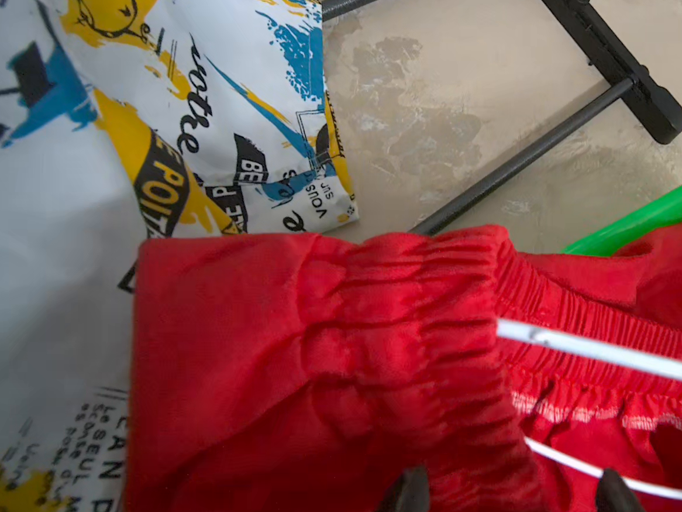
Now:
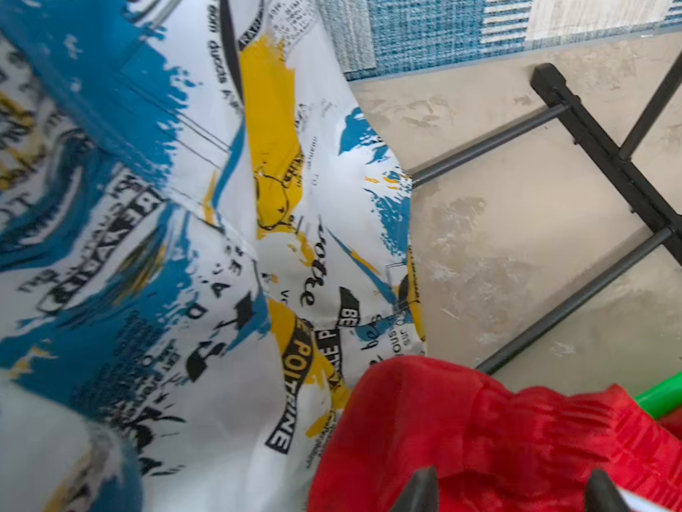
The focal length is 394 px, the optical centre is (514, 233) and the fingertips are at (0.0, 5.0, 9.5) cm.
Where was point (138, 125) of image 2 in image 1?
out of view
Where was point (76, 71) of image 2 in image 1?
out of view
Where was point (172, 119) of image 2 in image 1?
out of view
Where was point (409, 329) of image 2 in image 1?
[332, 182]
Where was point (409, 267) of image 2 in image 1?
[327, 115]
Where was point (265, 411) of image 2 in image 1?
[108, 241]
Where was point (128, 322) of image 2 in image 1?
out of view
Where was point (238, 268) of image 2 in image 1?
out of view
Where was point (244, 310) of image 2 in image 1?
[31, 75]
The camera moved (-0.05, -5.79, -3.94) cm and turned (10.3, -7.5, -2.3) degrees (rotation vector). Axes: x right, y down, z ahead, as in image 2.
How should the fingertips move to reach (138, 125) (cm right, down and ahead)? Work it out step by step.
Same point in image 1: out of view, so can't triangulate
Depth by eye ≈ 12.7 cm
Right of the camera ≈ -12.1 cm
Down from the camera ≈ -3.3 cm
From the fingertips = (right, down, depth) - fingertips = (-12.1, -3.3, 12.7) - (0.0, 5.0, 9.5) = (-12.1, -8.3, 3.2) cm
If I closed now, would that point be between the fingertips? no
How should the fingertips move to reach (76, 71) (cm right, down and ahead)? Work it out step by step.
Same point in image 1: out of view, so can't triangulate
Depth by eye ≈ 10.9 cm
Right of the camera ≈ -12.2 cm
Down from the camera ≈ -4.2 cm
From the fingertips = (right, down, depth) - fingertips = (-12.2, -4.2, 10.9) - (0.0, 5.0, 9.5) = (-12.2, -9.2, 1.4) cm
If I closed now, would that point be between the fingertips? no
